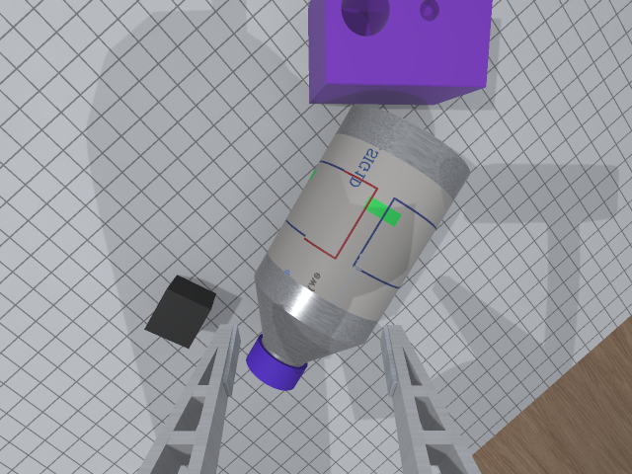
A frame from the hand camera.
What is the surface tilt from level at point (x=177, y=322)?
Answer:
About 0°
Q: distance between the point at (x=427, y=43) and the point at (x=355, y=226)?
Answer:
About 8.5 cm
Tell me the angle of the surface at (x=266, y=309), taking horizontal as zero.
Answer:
About 65°
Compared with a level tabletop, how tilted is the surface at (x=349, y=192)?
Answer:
About 36°
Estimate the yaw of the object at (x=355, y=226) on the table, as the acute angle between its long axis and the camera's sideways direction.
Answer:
About 59°
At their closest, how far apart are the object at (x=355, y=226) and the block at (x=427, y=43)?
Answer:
About 0.6 cm
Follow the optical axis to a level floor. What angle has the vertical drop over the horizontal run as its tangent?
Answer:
About 76°
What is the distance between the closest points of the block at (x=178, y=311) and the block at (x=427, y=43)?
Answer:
About 12.1 cm
